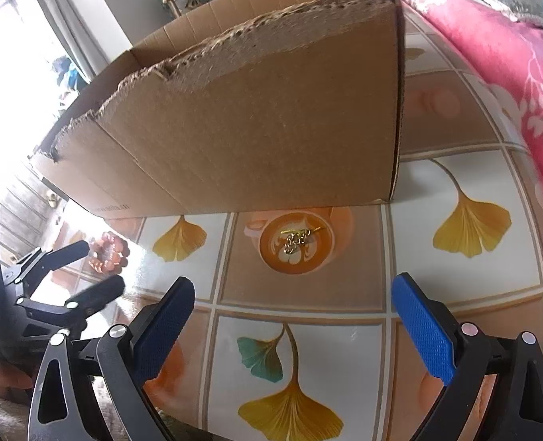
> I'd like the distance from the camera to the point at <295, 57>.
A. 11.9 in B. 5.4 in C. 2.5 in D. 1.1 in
C. 2.5 in
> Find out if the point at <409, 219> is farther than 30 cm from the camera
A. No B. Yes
A. No
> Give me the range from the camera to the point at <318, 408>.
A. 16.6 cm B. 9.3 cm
B. 9.3 cm
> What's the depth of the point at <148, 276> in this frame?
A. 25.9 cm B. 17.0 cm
B. 17.0 cm
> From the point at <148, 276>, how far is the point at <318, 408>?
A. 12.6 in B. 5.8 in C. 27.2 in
B. 5.8 in
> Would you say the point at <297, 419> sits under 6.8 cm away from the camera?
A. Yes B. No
B. No
